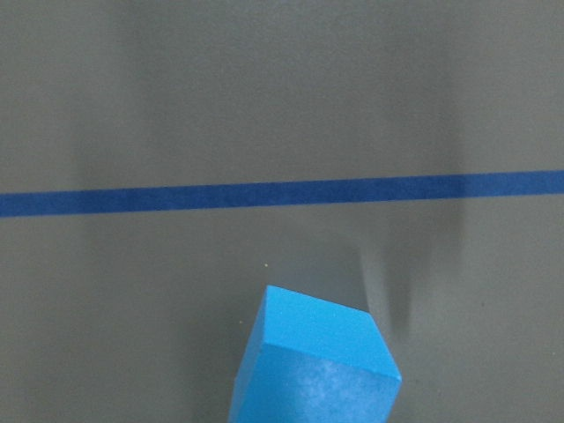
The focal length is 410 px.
### For point 407,136 and point 300,406, which is farther from the camera?
point 407,136

### How far does point 530,196 sit from point 267,174? Round it.
0.11 meters

### Judging by depth only, is point 530,196 nearer to the viewer than point 315,378? Answer yes or no.
no

### What distance is there between point 300,406 and point 407,136? Round it.
0.11 meters

